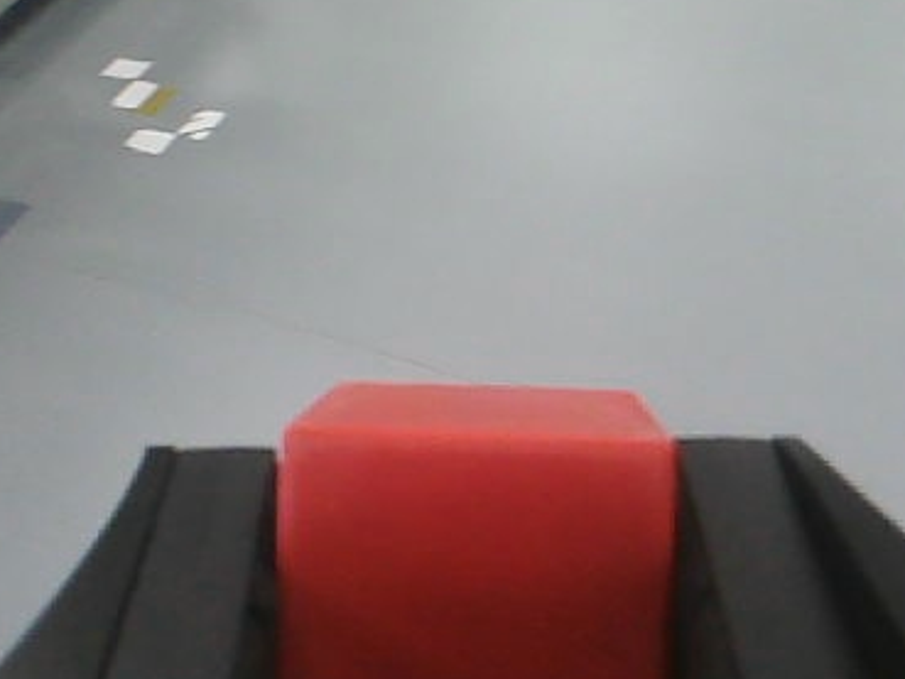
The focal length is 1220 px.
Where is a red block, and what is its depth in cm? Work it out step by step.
Position in the image: (479, 533)
Edge pixels: (283, 605), (668, 605)
Apparent size = 668 - 283 = 385 px
Actual size ≈ 3.4 cm
Depth = focal length * actual size / apparent size = 1220 * 3.4 / 385 = 10.8 cm
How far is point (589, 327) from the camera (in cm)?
138.7
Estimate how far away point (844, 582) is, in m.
0.097
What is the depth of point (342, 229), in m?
1.577
